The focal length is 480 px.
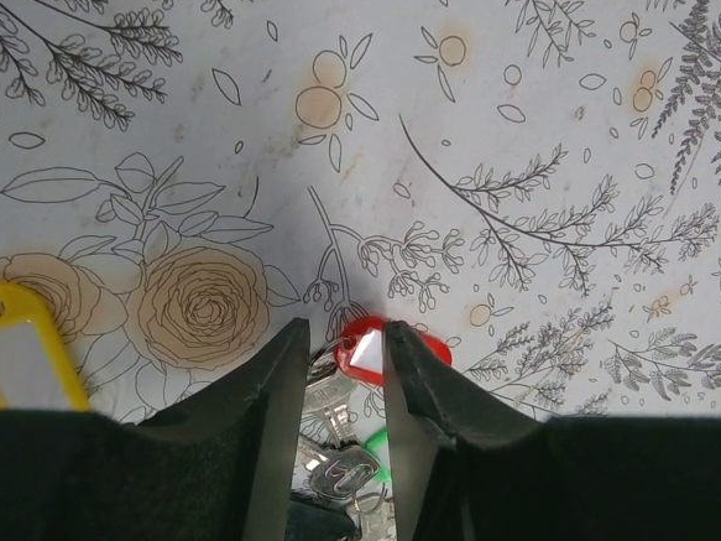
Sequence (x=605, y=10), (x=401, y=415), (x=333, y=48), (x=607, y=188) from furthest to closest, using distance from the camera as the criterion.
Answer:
(x=607, y=188) → (x=605, y=10) → (x=333, y=48) → (x=401, y=415)

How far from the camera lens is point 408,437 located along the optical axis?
0.294ft

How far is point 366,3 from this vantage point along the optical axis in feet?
0.402

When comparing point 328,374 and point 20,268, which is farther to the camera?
point 328,374

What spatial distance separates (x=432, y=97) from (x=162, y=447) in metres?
0.123

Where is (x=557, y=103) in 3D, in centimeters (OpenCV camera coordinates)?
(6.3, -5.4, 15.4)

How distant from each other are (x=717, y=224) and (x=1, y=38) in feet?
0.832

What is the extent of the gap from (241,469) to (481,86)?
0.124m

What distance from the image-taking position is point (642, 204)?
7.27 inches

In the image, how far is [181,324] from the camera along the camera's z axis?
0.135 meters

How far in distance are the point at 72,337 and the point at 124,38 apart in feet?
0.249

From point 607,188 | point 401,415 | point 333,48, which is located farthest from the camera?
point 607,188

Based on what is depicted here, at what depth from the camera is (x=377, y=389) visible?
6.68 inches

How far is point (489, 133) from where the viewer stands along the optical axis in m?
0.149

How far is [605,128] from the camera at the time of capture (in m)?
0.165

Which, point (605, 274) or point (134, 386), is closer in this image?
point (134, 386)

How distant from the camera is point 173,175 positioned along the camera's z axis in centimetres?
12.1

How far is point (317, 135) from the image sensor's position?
13.0 centimetres

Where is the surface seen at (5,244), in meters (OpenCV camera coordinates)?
(-0.085, -0.006, 0.112)

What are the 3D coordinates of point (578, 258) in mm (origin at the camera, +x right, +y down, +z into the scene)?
(82, -5, 182)

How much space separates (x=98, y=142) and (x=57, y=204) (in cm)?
1.8

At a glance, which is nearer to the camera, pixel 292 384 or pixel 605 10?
pixel 292 384

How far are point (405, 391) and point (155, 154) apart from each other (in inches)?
3.25
